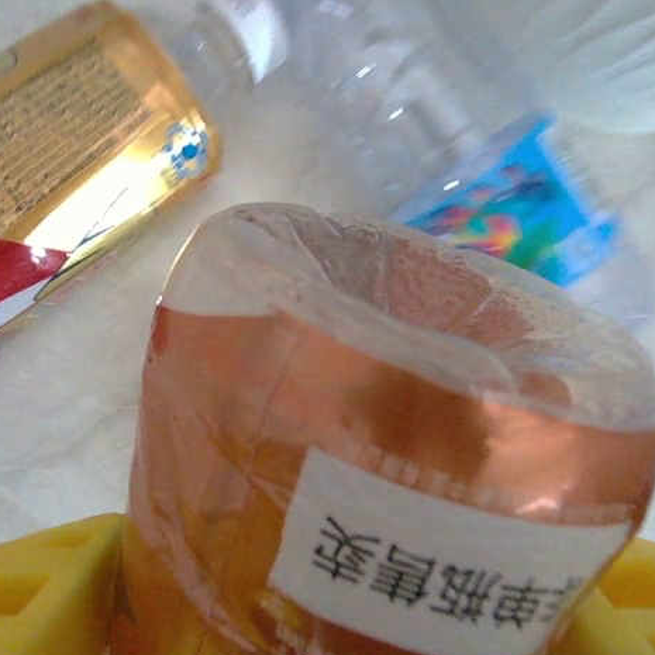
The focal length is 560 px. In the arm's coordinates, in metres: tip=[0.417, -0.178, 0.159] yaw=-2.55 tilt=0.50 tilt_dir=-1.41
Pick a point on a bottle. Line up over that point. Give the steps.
Bottle: at (6, 185)
Going straight down, the gripper lands at: (228, 411)
Error right in the image ≈ -0.066 m
Error up in the image ≈ 0.073 m
Image right, in the arm's axes = (cos(yaw), sin(yaw)) = (cos(-2.55), sin(-2.55)) = (-0.830, -0.558)
Image up, in the arm's axes = (-sin(yaw), cos(yaw)) = (0.558, -0.830)
Move = error right * image right + error up * image up = -0.066 * (-0.830, -0.558) + 0.073 * (0.558, -0.830) = (0.096, -0.024) m
Goal = tip + move = (0.417, -0.178) + (0.096, -0.024) = (0.513, -0.202) m
Distance to move = sqrt(0.096^2 + (-0.024)^2) = 0.099 m
Already lined up (within 0.02 m)? 0.099 >= 0.02, so no
